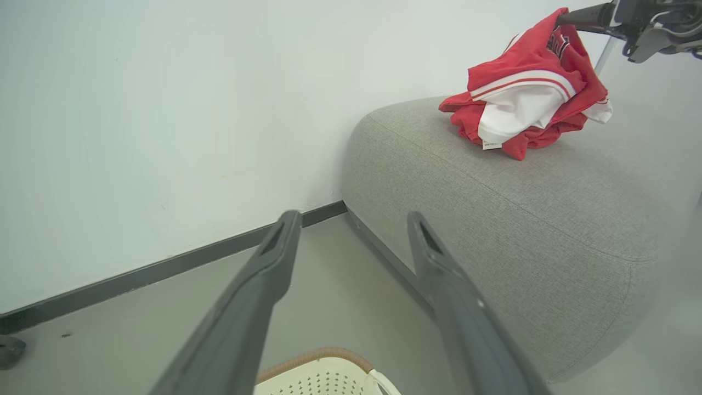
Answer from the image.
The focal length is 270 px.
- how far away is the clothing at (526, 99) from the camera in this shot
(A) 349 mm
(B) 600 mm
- (A)
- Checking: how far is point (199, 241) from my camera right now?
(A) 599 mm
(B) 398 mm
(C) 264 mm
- (A)
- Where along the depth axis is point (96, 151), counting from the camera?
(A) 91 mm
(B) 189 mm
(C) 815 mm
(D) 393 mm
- (D)
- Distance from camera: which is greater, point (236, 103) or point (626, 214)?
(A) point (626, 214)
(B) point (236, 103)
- (B)
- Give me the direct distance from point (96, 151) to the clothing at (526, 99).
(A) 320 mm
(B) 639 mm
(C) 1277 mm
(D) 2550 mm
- (B)
